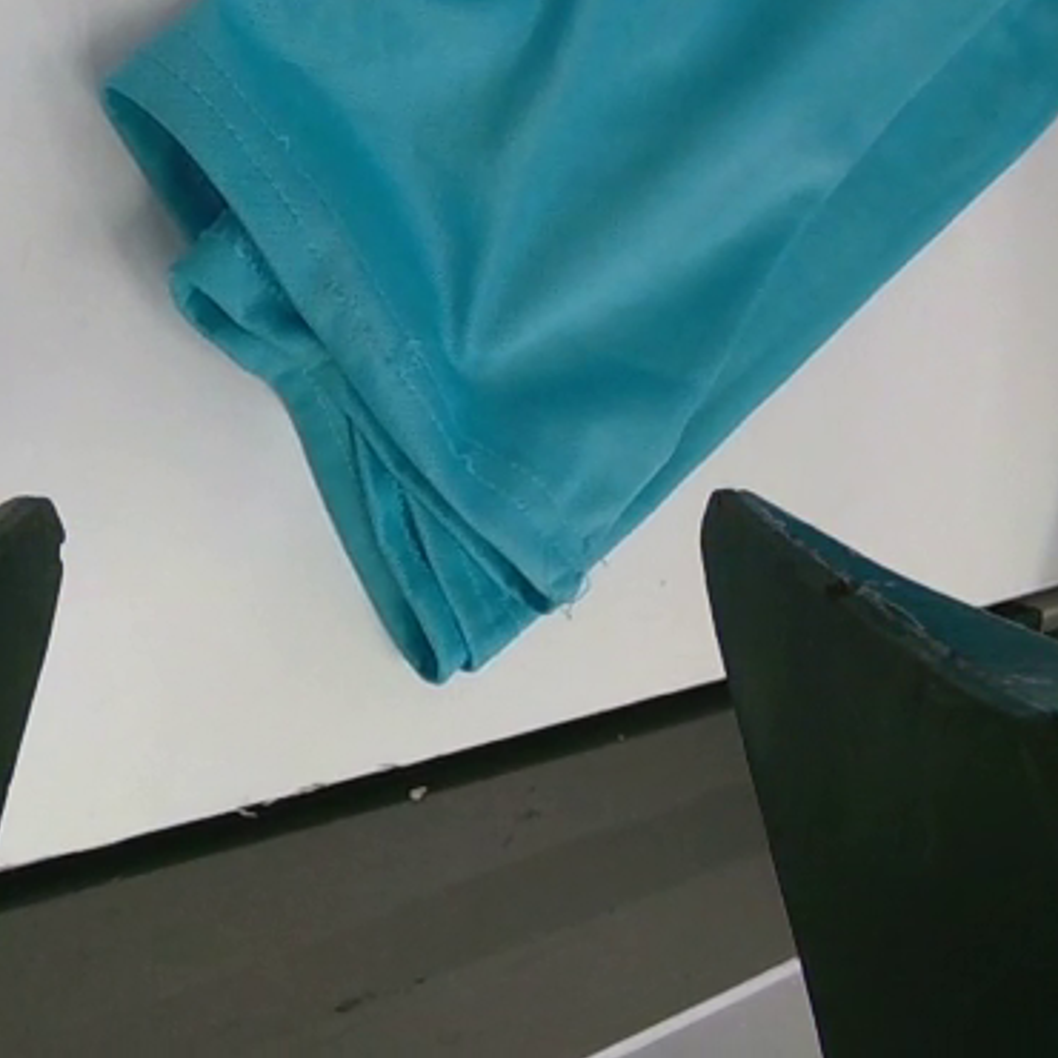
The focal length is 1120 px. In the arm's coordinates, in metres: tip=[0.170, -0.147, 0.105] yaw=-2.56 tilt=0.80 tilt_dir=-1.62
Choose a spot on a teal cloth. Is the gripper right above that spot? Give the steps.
Teal cloth: pixel (536, 158)
Where the gripper would land: (149, 372)
Error right in the picture ≈ 0.086 m
Error up in the picture ≈ 0.039 m
Picture right, in the arm's axes = (cos(yaw), sin(yaw)) = (cos(-2.56), sin(-2.56)) = (-0.836, -0.549)
Picture up, in the arm's axes = (-sin(yaw), cos(yaw)) = (0.549, -0.836)
Move = error right × picture right + error up × picture up = 0.086 × (-0.836, -0.549) + 0.039 × (0.549, -0.836) = (-0.050, -0.080) m
New position = tip + move = (0.170, -0.147) + (-0.050, -0.080) = (0.120, -0.227) m
Distance to move = √((-0.050)² + (-0.080)²) = 0.094 m
Lined up (within 0.02 m)? 0.094 ≥ 0.02, so no
